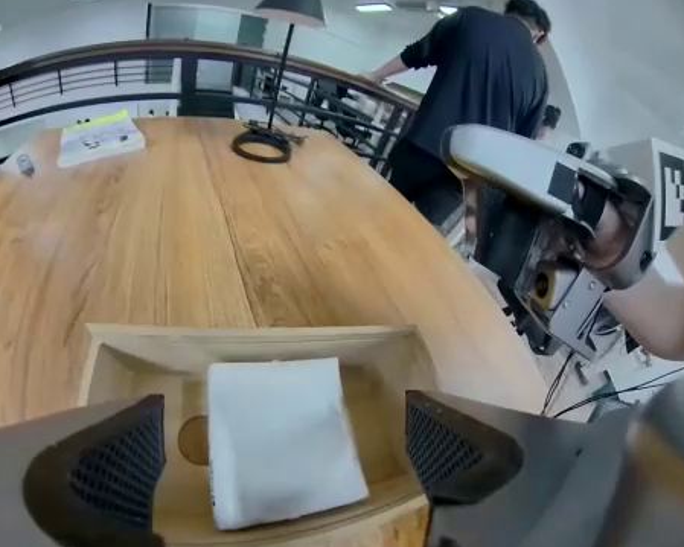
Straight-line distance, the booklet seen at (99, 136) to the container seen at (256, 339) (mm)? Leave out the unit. 599
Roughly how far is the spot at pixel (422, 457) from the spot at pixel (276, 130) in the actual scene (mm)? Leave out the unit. 725
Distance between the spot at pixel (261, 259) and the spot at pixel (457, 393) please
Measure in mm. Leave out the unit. 296
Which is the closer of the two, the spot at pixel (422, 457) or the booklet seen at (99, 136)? spot at pixel (422, 457)
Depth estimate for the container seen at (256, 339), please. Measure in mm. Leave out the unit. 134
